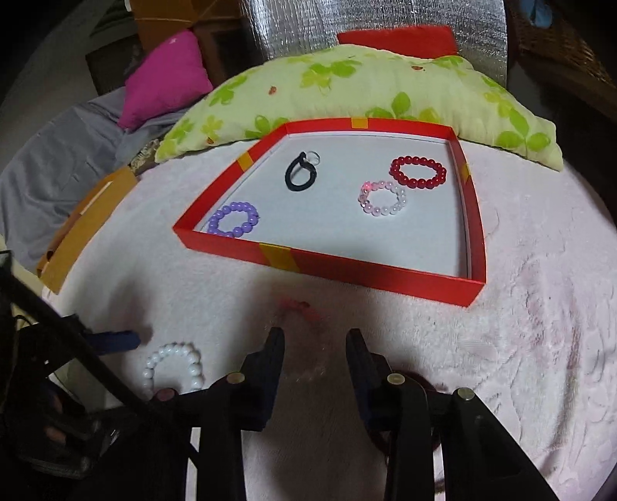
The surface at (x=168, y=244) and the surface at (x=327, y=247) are 7.7 in apart.
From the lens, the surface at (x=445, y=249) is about 6.4 in away.
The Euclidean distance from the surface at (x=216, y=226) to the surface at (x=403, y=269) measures 7.4 in.
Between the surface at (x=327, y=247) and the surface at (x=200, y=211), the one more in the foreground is the surface at (x=327, y=247).
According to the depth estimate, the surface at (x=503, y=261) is 5.9 in from the camera.
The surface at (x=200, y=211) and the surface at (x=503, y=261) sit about 11.8 in from each other.
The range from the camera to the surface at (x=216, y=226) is 9.2 in.
